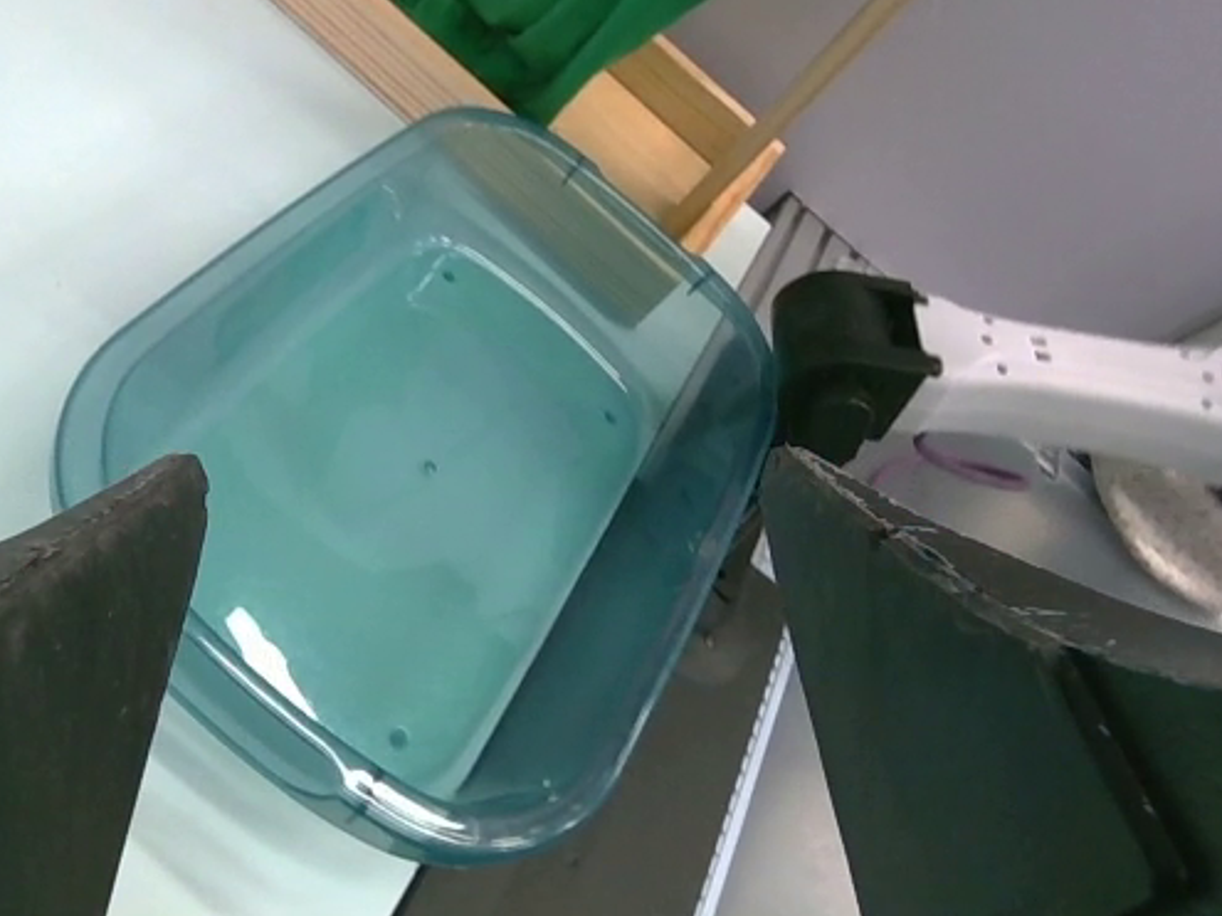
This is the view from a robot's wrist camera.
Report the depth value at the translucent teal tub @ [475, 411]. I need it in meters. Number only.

0.533

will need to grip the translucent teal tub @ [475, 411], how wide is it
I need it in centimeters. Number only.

25.0

